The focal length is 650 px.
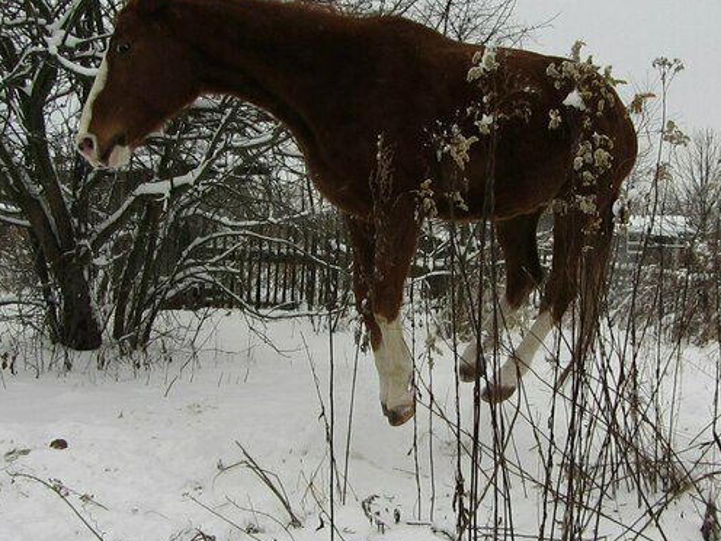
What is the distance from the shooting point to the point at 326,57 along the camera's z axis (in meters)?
2.76

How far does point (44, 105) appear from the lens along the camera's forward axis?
16.1 feet

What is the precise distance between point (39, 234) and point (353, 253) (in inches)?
113

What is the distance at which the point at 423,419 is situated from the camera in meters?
3.19

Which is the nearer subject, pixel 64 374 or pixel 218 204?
pixel 64 374

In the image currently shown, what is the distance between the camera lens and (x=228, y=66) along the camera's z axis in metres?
2.81

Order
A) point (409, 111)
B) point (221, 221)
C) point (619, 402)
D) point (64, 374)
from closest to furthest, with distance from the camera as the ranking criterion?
point (619, 402) → point (409, 111) → point (64, 374) → point (221, 221)

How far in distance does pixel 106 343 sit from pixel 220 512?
123 inches

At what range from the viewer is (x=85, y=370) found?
4.51 meters

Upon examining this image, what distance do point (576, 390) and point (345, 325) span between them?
5153 millimetres

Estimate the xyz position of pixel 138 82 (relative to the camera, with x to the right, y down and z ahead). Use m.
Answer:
(-0.91, -0.77, 2.74)

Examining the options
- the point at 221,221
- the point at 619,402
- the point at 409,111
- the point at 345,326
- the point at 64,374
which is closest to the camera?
the point at 619,402

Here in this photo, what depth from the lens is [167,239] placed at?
521cm

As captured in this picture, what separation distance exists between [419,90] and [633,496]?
1.77 meters

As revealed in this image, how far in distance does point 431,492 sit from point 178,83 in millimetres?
1948

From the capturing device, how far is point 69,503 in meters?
2.04

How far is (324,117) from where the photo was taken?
276 cm

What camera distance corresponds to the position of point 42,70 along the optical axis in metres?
4.48

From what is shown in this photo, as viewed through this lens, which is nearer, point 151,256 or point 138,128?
point 138,128

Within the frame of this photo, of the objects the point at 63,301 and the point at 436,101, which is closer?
the point at 436,101

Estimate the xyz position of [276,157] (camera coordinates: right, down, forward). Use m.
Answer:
(-0.70, -0.95, 5.54)

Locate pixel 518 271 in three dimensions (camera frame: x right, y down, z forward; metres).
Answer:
(0.90, 0.00, 3.67)

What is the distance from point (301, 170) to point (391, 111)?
313cm
